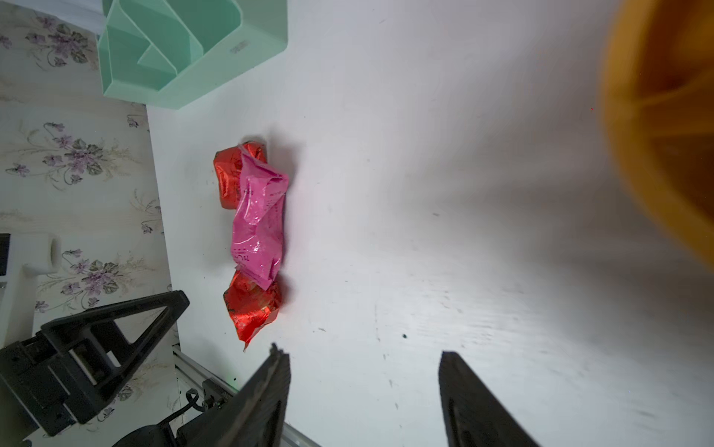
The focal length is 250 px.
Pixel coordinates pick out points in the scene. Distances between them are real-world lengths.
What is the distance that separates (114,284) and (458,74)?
713 millimetres

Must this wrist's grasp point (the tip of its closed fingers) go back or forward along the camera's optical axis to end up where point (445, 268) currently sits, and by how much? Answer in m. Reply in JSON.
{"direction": "forward", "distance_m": 0.057}

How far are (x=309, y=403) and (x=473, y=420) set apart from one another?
0.23 meters

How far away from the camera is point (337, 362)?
21.8 centimetres

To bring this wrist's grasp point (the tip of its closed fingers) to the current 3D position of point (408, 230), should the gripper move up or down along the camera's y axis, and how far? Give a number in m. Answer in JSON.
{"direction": "up", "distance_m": 0.046}

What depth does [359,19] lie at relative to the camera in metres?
0.17

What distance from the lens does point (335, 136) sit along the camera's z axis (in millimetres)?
194

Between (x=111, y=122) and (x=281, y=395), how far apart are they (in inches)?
28.35

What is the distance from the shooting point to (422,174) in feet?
0.51

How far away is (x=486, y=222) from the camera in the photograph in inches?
5.34

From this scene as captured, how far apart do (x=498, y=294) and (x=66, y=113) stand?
77.9 cm

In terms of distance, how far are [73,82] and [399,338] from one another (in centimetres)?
76.2

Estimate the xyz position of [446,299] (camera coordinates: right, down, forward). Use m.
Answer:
(0.055, 0.044, 0.153)

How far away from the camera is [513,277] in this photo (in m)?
0.13

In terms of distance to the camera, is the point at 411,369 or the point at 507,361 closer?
the point at 507,361

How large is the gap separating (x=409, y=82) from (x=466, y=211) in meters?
0.08

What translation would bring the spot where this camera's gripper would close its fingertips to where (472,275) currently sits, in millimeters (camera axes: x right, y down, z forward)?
(65, -22, 48)

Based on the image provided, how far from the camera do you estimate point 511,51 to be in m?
0.12

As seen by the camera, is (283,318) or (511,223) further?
(283,318)

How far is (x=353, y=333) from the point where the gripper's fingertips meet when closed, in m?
0.11

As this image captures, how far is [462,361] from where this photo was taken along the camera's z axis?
0.282 ft

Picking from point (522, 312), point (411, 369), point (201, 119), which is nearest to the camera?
point (522, 312)

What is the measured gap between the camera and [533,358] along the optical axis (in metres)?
0.13

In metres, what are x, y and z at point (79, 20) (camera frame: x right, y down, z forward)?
(-0.365, -0.247, 0.327)

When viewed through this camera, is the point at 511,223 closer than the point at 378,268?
Yes

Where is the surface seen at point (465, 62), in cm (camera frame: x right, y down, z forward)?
(5.8, -8.0, 13.4)

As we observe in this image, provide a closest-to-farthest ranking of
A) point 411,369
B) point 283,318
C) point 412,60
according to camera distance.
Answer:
1. point 412,60
2. point 411,369
3. point 283,318
